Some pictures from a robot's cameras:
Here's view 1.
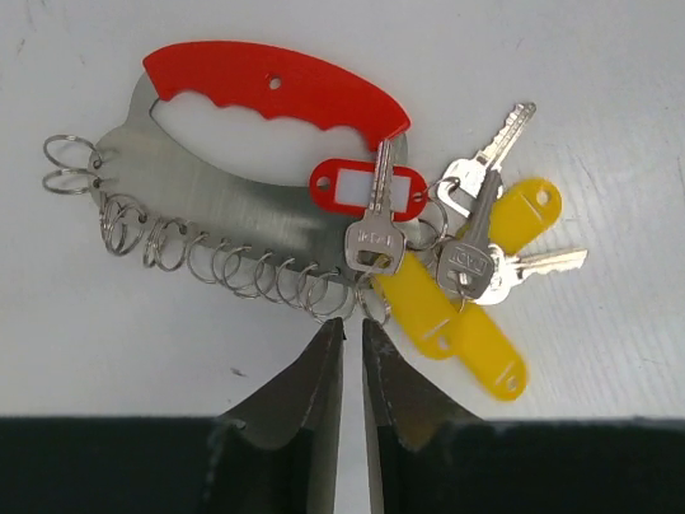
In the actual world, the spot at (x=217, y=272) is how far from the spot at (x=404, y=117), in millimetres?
104

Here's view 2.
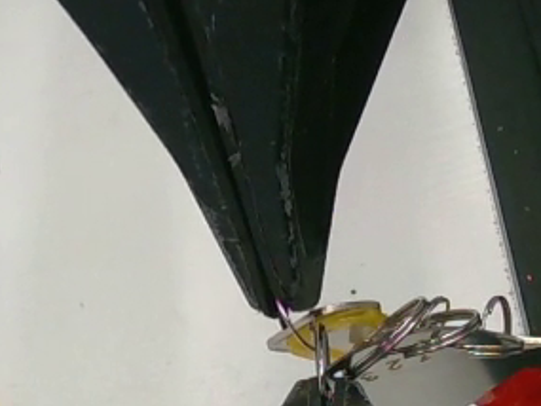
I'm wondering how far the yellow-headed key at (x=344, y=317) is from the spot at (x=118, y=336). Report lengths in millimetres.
304

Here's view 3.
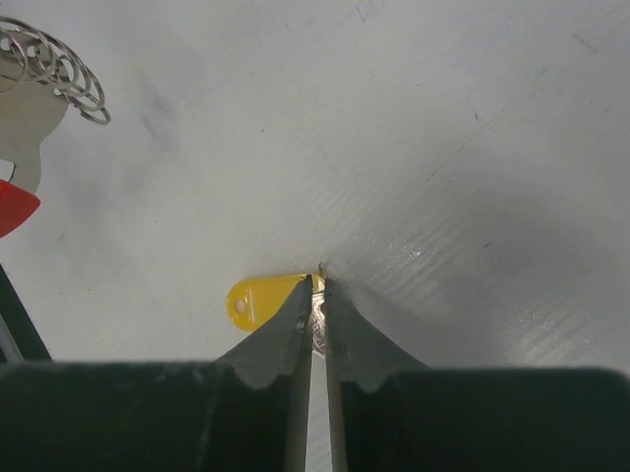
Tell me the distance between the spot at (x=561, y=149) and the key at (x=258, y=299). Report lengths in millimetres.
128

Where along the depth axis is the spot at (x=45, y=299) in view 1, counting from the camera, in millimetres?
234

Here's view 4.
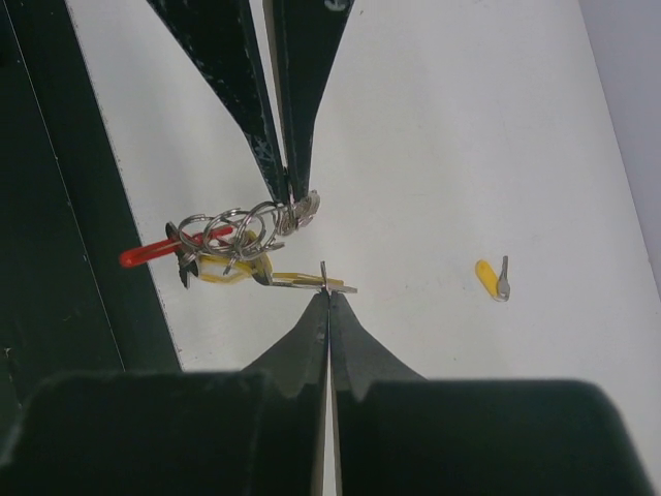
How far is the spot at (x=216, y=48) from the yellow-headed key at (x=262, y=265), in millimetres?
93

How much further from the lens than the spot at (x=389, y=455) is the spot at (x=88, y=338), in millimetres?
249

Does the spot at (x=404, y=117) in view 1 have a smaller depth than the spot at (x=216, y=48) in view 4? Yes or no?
no

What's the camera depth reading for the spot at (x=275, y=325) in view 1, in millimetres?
220

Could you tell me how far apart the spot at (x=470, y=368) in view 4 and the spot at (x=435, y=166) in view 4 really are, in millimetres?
224

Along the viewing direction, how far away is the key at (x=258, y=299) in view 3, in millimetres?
176

